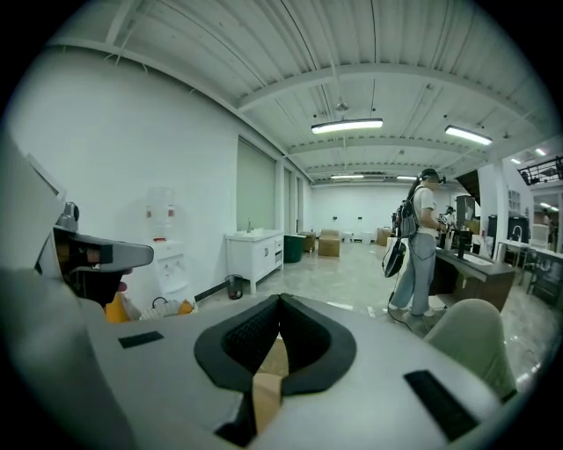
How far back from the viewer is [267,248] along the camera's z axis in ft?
6.61

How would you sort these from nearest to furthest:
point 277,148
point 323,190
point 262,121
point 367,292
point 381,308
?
point 381,308, point 367,292, point 262,121, point 277,148, point 323,190

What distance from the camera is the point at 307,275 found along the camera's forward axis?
233.7 cm

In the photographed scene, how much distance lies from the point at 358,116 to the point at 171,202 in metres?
3.05

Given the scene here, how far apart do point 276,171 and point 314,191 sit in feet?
8.92

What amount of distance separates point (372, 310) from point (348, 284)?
2.265 feet

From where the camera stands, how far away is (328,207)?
5.44 m

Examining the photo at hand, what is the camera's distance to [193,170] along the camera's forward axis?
1326 mm

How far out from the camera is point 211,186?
157.8cm

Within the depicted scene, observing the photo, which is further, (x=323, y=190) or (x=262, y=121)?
(x=323, y=190)

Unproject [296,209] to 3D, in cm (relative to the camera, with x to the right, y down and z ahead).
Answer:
(53.2, -68.2, 453.8)

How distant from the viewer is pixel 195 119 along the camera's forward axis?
1194 mm

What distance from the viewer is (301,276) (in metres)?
2.29

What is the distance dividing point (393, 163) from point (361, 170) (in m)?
1.13

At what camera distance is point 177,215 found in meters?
1.20

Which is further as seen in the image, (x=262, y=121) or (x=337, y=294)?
(x=262, y=121)

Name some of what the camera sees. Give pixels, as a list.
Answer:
- person [414,250]

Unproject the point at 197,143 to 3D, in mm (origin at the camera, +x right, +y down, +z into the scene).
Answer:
(-1020, -1043, 1294)
